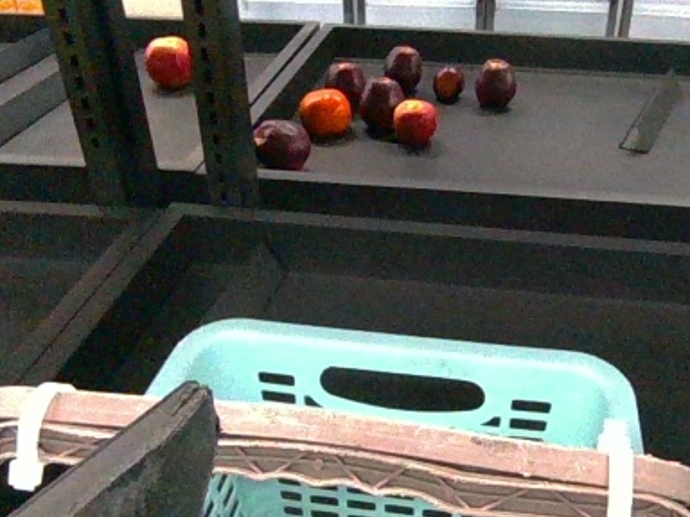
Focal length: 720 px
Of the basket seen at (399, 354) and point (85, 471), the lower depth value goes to point (85, 471).
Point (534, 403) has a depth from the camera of 46.7cm.
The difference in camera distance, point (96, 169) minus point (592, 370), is 47.0cm.
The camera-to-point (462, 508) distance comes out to 24.4cm.
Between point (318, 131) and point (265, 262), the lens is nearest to point (265, 262).
